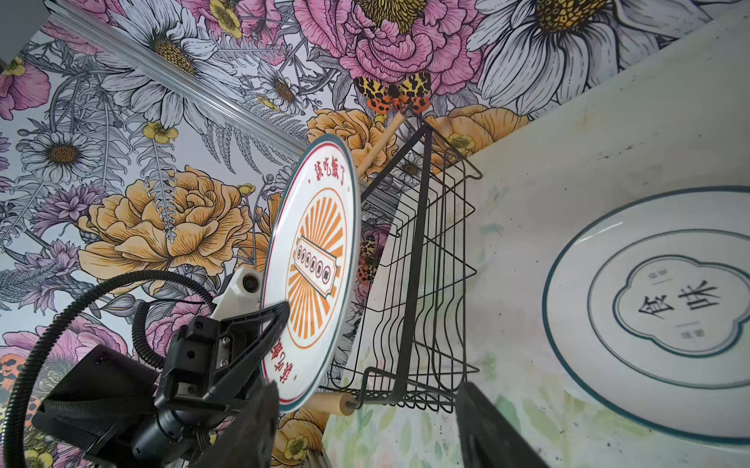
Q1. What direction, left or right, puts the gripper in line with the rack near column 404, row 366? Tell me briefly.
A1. Should be right.

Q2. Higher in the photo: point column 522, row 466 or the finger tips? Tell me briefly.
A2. In the photo, the finger tips appear higher than point column 522, row 466.

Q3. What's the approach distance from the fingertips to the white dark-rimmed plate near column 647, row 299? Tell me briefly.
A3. Still 12 centimetres.

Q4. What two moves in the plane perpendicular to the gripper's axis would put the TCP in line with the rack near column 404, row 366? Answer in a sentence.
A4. It's 4 centimetres to the right and 13 centimetres down in the gripper's frame.

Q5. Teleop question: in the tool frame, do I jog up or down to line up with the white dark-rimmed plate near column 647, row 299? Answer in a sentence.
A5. Go down.

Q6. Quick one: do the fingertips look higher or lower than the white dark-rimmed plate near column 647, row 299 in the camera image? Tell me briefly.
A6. In the camera image, the fingertips appear lower than the white dark-rimmed plate near column 647, row 299.

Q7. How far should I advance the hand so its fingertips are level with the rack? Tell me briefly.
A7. About 13 centimetres, forward only.

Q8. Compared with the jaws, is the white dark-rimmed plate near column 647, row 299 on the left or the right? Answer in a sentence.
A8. The answer is right.

